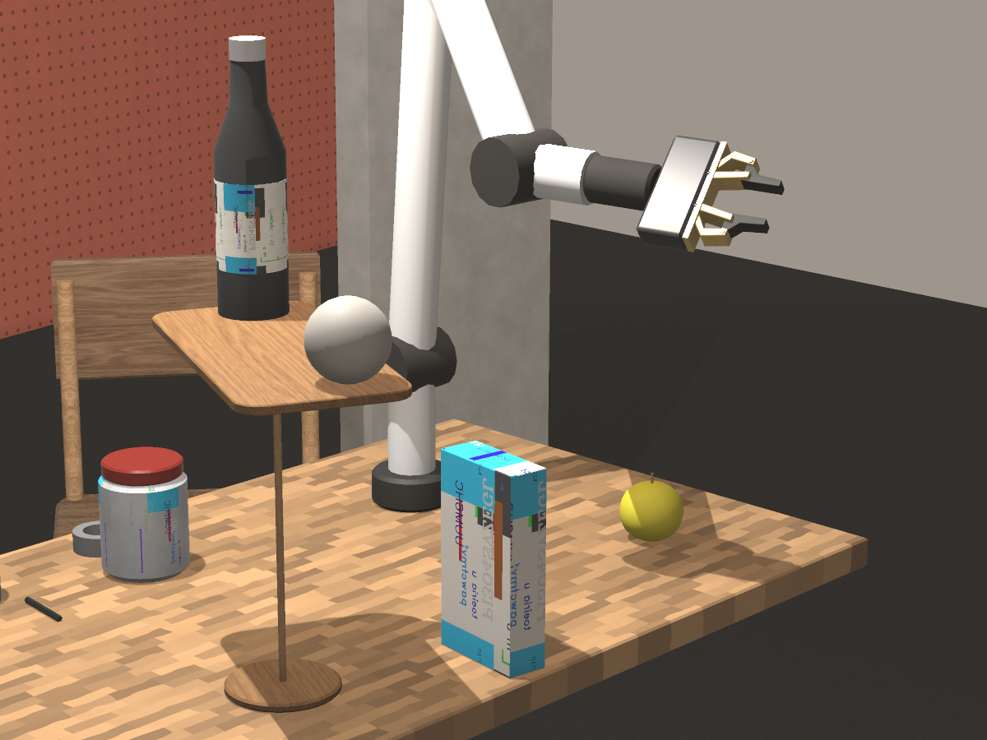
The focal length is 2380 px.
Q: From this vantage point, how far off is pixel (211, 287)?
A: 3.76 m, roughly.
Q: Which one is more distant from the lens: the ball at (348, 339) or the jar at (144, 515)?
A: the jar
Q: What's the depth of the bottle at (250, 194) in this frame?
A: Roughly 1.95 m from the viewpoint.
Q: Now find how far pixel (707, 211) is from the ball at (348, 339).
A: Approximately 0.41 m.
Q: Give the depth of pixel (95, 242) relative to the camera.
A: Approximately 6.73 m.
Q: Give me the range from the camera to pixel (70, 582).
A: Looks like 2.21 m.
